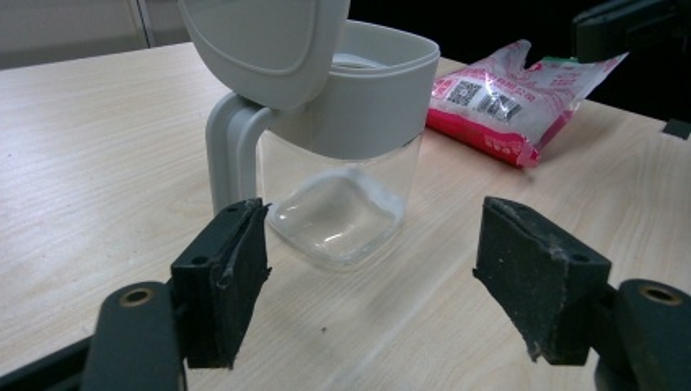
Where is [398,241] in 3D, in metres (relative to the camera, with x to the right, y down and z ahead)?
(0.031, 0.027, 0.207)

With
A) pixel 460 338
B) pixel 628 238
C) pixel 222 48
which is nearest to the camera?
pixel 222 48

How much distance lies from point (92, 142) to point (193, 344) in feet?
0.894

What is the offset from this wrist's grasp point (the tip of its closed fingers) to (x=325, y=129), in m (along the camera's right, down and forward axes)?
(-0.018, -0.034, 0.026)

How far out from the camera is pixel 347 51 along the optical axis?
0.191 meters

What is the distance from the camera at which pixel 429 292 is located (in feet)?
0.589

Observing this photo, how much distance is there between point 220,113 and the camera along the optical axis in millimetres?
132

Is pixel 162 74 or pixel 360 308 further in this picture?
pixel 162 74

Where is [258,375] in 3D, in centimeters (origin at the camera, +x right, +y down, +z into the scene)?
(-3.5, 7.2, 14.1)

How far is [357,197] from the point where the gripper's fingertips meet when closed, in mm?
122

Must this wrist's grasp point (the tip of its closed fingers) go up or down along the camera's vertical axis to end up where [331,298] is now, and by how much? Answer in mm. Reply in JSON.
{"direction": "down", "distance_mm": 43}

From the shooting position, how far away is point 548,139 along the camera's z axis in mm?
280

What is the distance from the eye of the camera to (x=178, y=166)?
254mm

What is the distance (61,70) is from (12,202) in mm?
253

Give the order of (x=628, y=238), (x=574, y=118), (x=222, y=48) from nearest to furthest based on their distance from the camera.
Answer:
(x=222, y=48), (x=628, y=238), (x=574, y=118)

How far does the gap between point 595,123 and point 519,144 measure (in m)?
0.179

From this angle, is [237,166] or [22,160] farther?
[22,160]

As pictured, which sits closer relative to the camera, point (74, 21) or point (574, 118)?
point (574, 118)

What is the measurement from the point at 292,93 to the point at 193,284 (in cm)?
7.0

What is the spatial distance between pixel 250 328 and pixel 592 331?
13.0 cm

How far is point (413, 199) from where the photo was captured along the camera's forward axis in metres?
0.241

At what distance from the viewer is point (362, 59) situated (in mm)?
189

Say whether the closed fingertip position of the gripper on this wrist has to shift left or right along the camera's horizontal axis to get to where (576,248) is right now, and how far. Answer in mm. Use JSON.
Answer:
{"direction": "right", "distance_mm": 37}

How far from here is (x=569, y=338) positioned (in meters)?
0.070

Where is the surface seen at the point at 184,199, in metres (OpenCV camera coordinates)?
(-0.103, 0.002, 0.226)

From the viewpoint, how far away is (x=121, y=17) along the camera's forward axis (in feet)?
4.790

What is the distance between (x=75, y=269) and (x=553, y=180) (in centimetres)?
31.6
